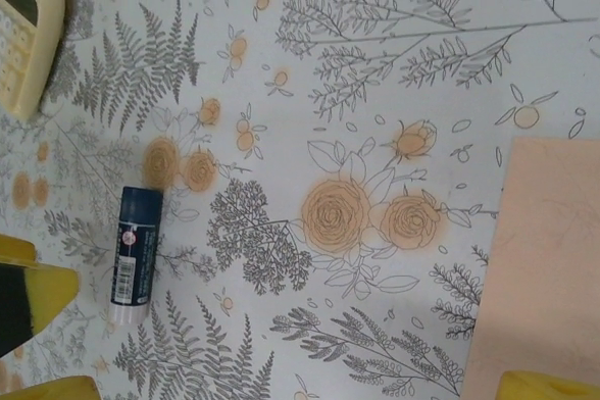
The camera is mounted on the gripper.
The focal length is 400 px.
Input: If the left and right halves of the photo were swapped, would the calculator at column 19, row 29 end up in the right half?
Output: yes
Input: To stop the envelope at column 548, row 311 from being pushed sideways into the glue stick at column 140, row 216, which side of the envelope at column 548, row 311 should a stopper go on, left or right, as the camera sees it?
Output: left
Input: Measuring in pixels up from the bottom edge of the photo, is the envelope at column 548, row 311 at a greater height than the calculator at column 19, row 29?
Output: no
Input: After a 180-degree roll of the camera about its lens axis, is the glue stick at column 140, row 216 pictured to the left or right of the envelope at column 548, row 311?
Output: right
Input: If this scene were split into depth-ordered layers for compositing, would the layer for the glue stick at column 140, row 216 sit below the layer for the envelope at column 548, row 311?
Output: yes
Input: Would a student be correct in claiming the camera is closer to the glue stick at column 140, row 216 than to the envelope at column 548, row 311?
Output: no
